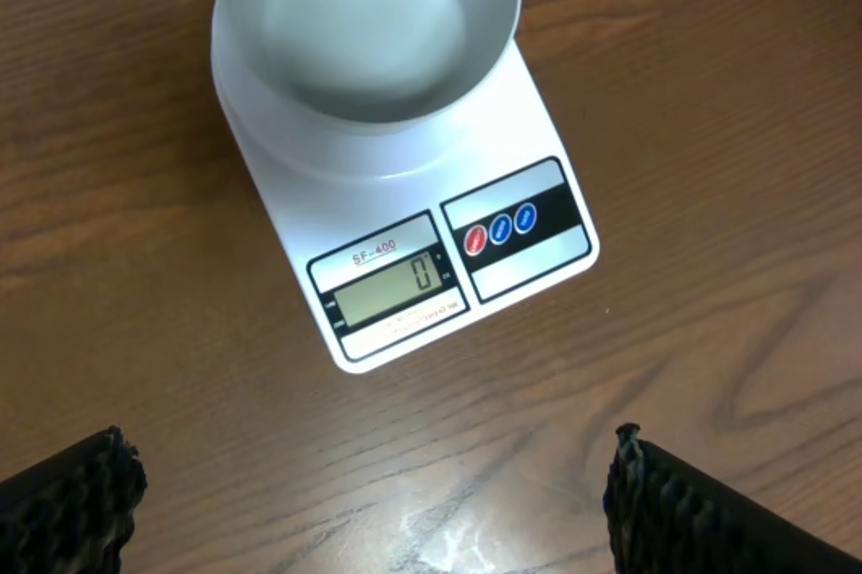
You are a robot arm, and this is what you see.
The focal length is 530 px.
How far ahead along the tool axis is the display from the TCP? Roughly is fine. Say it as you would aloud.
One hundred sixty-seven millimetres
Check whether the end effector's approach axis comes within 16 millimetres of the scale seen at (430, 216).
No
Does the extended centerline of the gripper come within 30 millimetres of the display?
No
How much does the wrist need to advance for the fingertips to be even with the scale? Roughly is fine. Say it as you would aloud.
One hundred eighty-one millimetres
